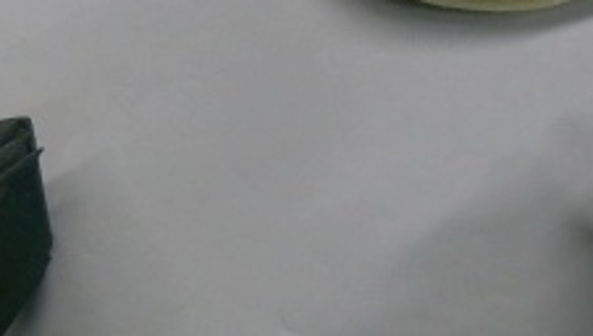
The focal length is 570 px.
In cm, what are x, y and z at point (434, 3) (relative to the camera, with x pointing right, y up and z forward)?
(2.8, 3.3, 11.4)

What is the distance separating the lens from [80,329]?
0.088m

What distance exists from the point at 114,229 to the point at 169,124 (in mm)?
21

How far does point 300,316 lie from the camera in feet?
0.294

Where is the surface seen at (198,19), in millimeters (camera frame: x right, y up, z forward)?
(-19, 29, 110)

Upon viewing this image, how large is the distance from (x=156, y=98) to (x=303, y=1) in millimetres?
35

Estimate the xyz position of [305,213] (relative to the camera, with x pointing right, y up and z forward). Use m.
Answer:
(0.002, -0.008, 0.096)

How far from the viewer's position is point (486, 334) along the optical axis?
0.089m

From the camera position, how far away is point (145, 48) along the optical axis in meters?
0.107

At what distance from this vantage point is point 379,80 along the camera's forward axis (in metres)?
0.106

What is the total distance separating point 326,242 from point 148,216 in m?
0.030

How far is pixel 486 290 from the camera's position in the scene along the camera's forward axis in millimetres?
92

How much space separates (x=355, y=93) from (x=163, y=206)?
4.0cm

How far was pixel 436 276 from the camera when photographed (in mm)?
93

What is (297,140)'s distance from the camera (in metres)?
0.101

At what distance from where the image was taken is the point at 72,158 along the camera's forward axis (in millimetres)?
98
